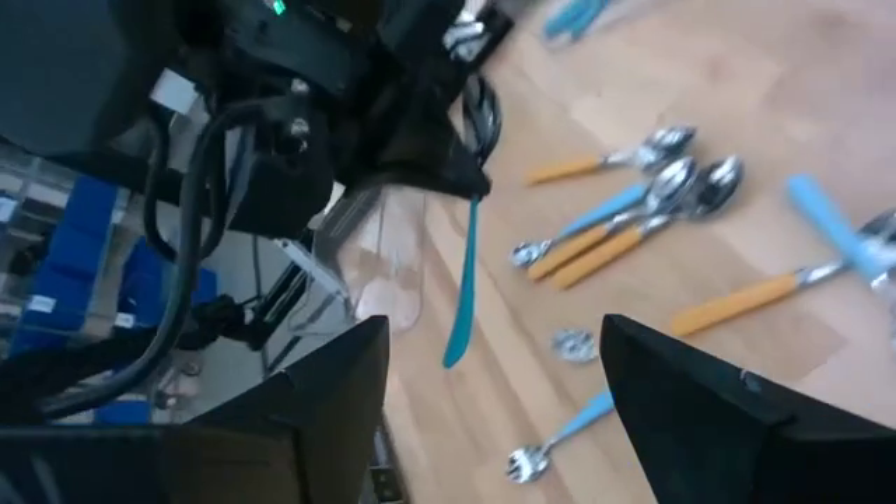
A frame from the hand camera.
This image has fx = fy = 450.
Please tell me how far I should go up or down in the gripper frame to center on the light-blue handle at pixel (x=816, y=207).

Down: 0.025 m.

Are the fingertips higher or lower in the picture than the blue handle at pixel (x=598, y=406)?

Higher.

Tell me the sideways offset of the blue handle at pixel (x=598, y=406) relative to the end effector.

Right: 0.117 m.

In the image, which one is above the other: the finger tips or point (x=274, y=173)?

Point (x=274, y=173).

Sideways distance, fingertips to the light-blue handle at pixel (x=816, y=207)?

Right: 0.252 m.

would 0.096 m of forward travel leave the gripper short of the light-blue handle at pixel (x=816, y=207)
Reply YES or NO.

YES.

